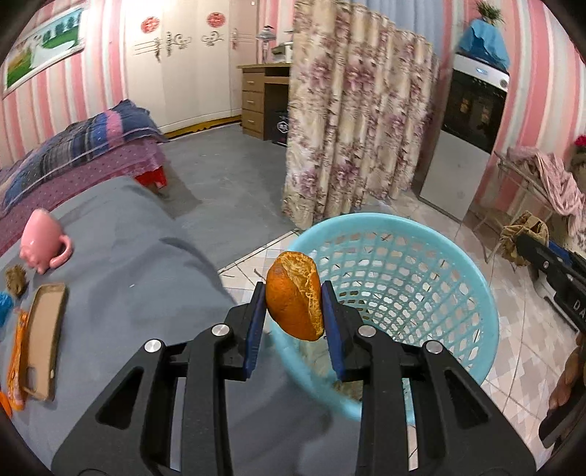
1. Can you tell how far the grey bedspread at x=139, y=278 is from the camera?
195 millimetres
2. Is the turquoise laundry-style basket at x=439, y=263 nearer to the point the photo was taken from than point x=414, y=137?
yes
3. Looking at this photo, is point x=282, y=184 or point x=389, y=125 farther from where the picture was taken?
point x=282, y=184
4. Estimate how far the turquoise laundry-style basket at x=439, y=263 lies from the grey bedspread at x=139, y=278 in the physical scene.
368 millimetres
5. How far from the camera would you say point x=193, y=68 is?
1795 millimetres
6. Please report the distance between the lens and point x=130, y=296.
177 millimetres
